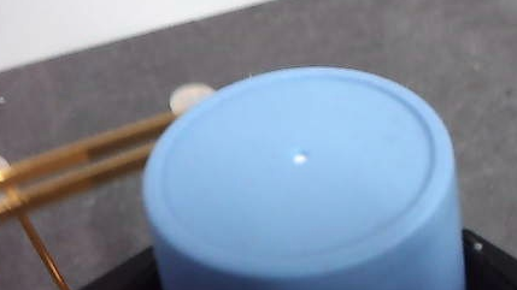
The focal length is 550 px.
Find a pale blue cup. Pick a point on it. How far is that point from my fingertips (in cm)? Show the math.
Where the fingertips would meet: at (318, 250), depth: about 13.3 cm
Pale blue cup: at (303, 205), depth: about 8.7 cm
Ahead = object depth - fingertip depth = 8.7 - 13.3 = -4.6 cm
Right of the fingertips: about -0.2 cm
Down from the fingertips: about -1.7 cm
Total distance = sqrt(ahead^2 + right^2 + down^2) = sqrt((-4.6)^2 + (-0.2)^2 + (-1.7)^2) = 4.9 cm
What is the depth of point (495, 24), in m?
0.572
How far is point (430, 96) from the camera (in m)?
0.477
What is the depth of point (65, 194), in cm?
14.6
